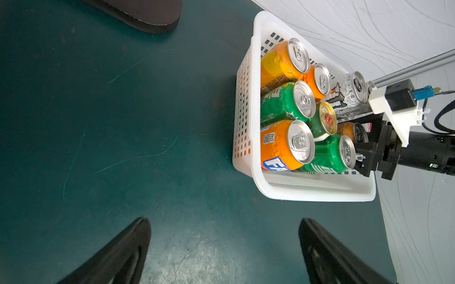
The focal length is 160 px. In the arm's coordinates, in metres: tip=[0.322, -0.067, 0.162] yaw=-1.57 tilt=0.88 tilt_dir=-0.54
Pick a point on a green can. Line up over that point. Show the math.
Green can: pixel (288, 103)
Going straight down, the gripper lands at: (167, 201)
Error right in the picture ≈ 0.126 m
Error up in the picture ≈ 0.123 m
Picture right, in the arm's axes = (cos(yaw), sin(yaw)) = (cos(-1.57), sin(-1.57)) = (0.001, -1.000)
Picture up, in the arm's axes = (-sin(yaw), cos(yaw)) = (1.000, 0.001)
Move = error right * picture right + error up * picture up = 0.126 * (0.001, -1.000) + 0.123 * (1.000, 0.001) = (0.123, -0.126) m
Target = tip + move = (0.322, -0.067) + (0.123, -0.126) = (0.445, -0.193) m
Length of the move = sqrt(0.123^2 + (-0.126)^2) = 0.176 m
Lined up before moving (within 0.02 m)? 0.176 >= 0.02, so no
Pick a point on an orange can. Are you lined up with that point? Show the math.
Orange can: pixel (286, 137)
Going straight down, the gripper lands at: (167, 201)
Error right in the picture ≈ 0.108 m
Error up in the picture ≈ 0.073 m
Picture right, in the arm's axes = (cos(yaw), sin(yaw)) = (cos(-1.57), sin(-1.57)) = (0.001, -1.000)
Picture up, in the arm's axes = (-sin(yaw), cos(yaw)) = (1.000, 0.001)
Move = error right * picture right + error up * picture up = 0.108 * (0.001, -1.000) + 0.073 * (1.000, 0.001) = (0.073, -0.108) m
Target = tip + move = (0.322, -0.067) + (0.073, -0.108) = (0.395, -0.175) m
Length of the move = sqrt(0.073^2 + (-0.108)^2) = 0.130 m
Lined up (within 0.02 m)? 0.130 >= 0.02, so no
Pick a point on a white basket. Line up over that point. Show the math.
White basket: pixel (356, 191)
Going straight down, the gripper lands at: (167, 201)
Error right in the picture ≈ 0.337 m
Error up in the picture ≈ 0.004 m
Picture right, in the arm's axes = (cos(yaw), sin(yaw)) = (cos(-1.57), sin(-1.57)) = (0.001, -1.000)
Picture up, in the arm's axes = (-sin(yaw), cos(yaw)) = (1.000, 0.001)
Move = error right * picture right + error up * picture up = 0.337 * (0.001, -1.000) + 0.004 * (1.000, 0.001) = (0.004, -0.337) m
Target = tip + move = (0.322, -0.067) + (0.004, -0.337) = (0.326, -0.404) m
Length of the move = sqrt(0.004^2 + (-0.337)^2) = 0.337 m
Lined up before moving (within 0.02 m)? 0.337 >= 0.02, so no
